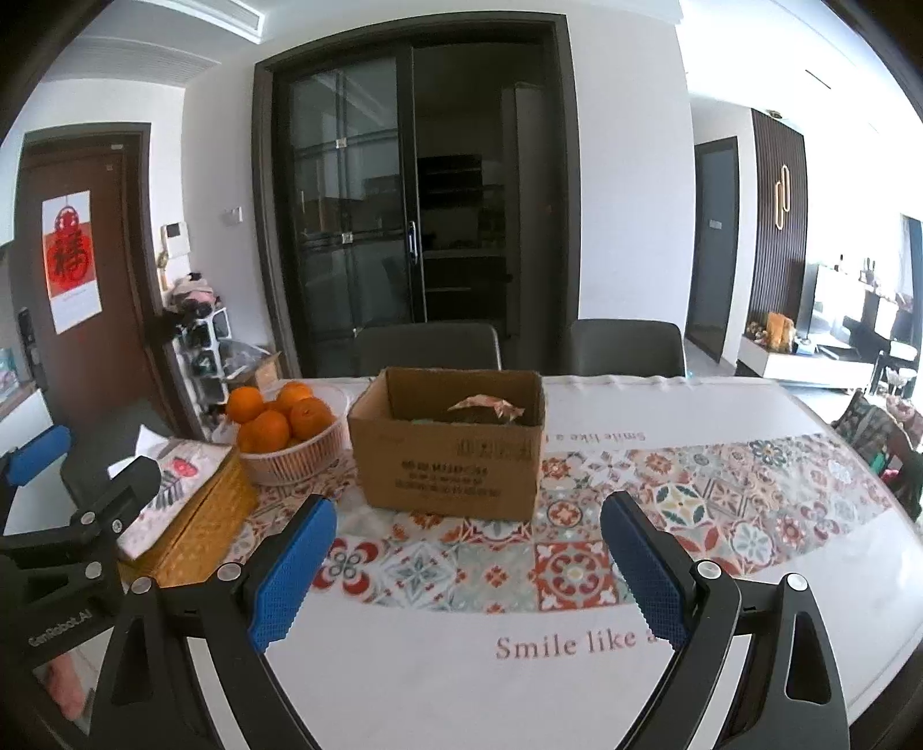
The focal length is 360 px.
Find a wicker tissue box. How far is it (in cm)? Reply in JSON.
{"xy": [190, 510], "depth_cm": 33.2}
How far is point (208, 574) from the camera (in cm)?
33.2
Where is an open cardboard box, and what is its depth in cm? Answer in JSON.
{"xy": [449, 456], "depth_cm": 40.5}
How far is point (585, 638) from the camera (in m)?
0.290
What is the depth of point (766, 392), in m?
0.717
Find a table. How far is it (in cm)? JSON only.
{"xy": [404, 663], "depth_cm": 27.7}
